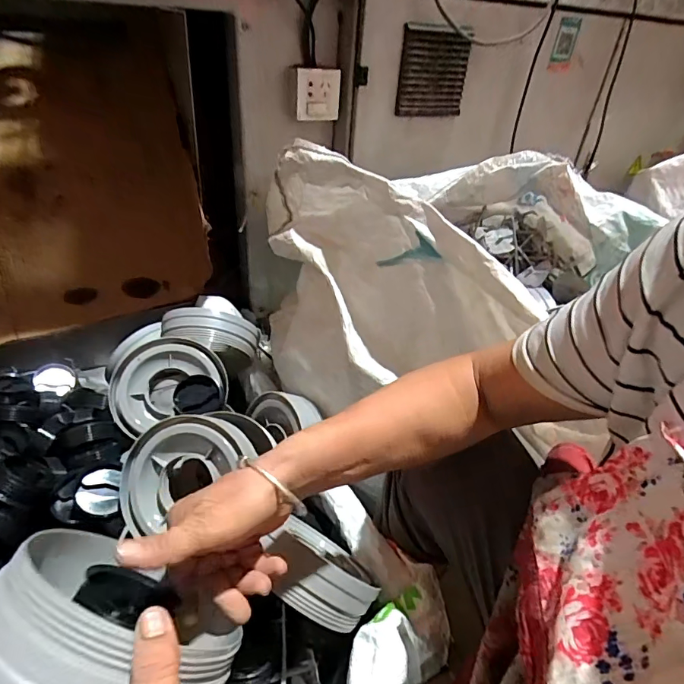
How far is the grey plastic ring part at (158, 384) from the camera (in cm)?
67.3
